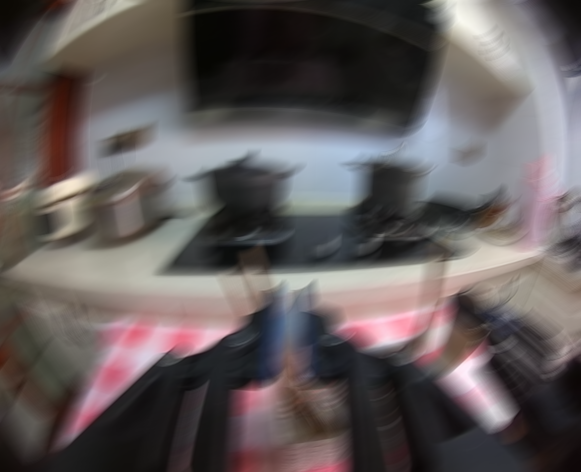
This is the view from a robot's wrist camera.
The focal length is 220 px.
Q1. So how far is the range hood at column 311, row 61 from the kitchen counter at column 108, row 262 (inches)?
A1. 33.6 in

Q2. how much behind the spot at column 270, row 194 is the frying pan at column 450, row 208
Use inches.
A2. 7.7 in

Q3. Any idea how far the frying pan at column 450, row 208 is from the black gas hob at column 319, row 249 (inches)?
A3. 27.7 in

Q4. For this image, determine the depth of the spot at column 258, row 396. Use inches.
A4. 10.5 in

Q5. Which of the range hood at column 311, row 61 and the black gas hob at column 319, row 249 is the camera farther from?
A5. the range hood

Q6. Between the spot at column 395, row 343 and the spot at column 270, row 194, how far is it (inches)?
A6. 18.8 in

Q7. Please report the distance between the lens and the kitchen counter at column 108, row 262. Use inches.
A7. 17.4 in

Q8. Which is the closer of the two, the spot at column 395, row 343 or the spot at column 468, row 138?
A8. the spot at column 395, row 343

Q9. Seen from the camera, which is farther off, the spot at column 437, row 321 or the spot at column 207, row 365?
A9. the spot at column 437, row 321

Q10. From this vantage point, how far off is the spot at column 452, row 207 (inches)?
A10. 30.6 in

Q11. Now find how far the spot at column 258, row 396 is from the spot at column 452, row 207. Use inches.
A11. 38.6 in

